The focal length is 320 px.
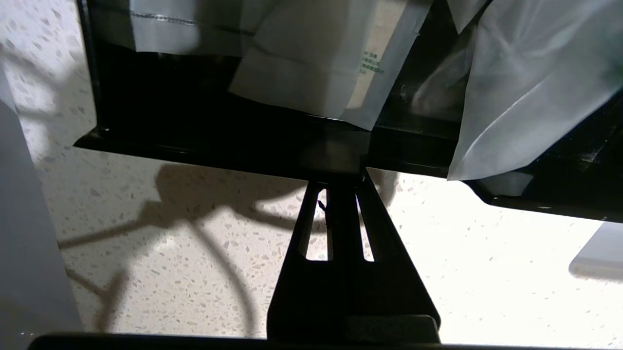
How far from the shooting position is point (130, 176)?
164mm

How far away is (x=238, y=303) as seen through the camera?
217 mm

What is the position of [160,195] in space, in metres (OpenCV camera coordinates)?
(-0.082, 0.011, 0.171)

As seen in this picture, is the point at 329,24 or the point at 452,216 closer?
the point at 329,24

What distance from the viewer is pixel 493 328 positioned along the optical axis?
24.0cm

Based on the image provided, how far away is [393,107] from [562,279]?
18.5cm

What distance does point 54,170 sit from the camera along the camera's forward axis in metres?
0.161

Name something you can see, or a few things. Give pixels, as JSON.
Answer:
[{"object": "toiletries", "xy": [525, 82]}]

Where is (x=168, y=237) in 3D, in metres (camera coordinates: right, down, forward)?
(-0.084, 0.037, 0.186)

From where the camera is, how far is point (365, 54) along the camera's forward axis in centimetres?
12.9

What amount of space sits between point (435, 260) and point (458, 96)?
10.9 cm

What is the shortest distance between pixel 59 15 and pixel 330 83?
4.39 inches

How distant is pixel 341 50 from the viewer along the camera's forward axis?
0.128 meters

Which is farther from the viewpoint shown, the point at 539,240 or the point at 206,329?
the point at 206,329

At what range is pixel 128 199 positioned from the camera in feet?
0.563

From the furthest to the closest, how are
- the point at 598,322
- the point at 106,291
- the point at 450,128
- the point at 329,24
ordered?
the point at 598,322, the point at 106,291, the point at 450,128, the point at 329,24

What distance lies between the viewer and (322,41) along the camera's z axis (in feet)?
0.411

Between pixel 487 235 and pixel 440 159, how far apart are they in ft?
0.287
